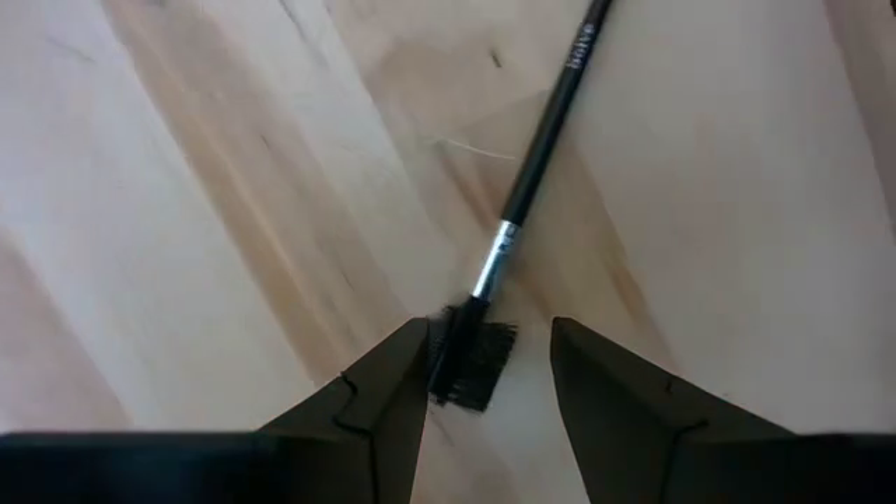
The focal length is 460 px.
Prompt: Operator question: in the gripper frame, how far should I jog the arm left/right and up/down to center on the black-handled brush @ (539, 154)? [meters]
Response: Right: 0.013 m, up: 0.040 m.

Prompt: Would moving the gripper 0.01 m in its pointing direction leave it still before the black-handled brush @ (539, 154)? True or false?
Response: True.

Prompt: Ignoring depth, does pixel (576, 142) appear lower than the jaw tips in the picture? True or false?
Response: False.

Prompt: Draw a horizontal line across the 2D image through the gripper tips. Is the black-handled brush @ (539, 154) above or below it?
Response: Above.

